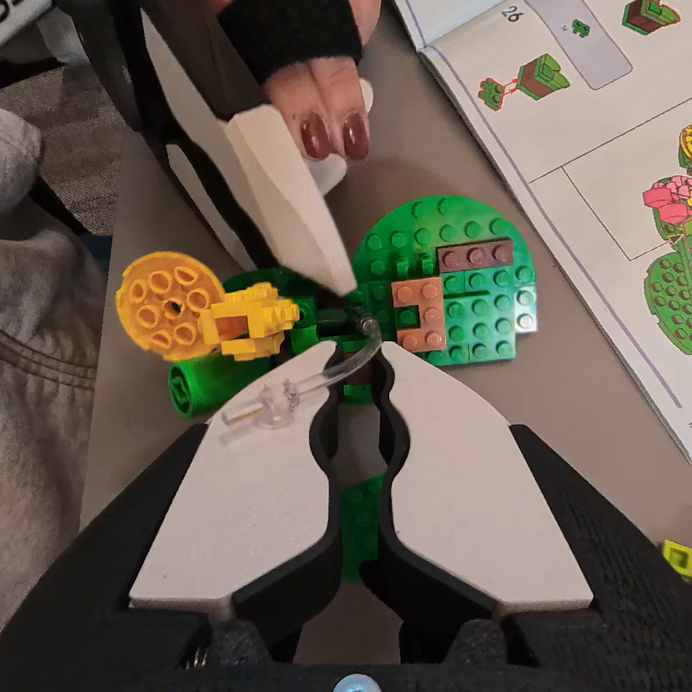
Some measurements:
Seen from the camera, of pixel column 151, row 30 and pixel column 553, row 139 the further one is pixel column 553, row 139.
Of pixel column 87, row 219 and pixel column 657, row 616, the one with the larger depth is pixel column 87, row 219.
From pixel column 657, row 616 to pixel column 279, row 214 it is 4.8 inches.
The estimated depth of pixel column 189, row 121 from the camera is 5.8 inches.
